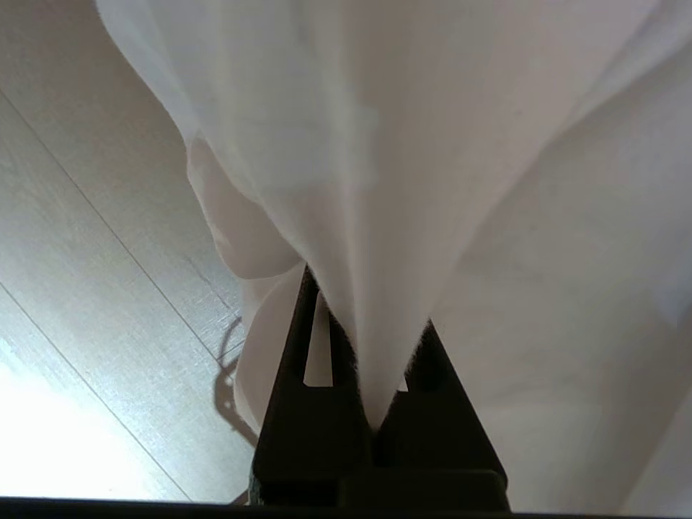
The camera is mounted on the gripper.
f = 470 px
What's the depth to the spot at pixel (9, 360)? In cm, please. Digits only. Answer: 75.2
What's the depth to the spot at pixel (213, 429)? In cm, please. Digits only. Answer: 81.1
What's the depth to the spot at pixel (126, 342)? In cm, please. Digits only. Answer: 76.4
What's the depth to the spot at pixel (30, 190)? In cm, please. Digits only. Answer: 70.0
